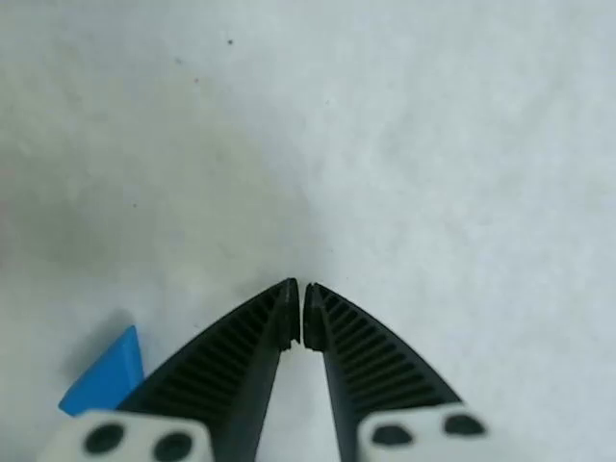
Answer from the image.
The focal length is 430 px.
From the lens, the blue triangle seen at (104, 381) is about 12.7 centimeters away.
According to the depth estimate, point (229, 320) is 10.6 centimeters from the camera.
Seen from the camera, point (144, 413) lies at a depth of 8.0 centimeters.
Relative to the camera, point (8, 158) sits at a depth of 11.4 centimeters.
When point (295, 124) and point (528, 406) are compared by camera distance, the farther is point (528, 406).
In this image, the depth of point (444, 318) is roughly 12.7 centimeters.
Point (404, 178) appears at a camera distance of 11.4 centimeters.
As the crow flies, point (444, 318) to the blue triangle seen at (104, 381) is 10.1 centimeters.
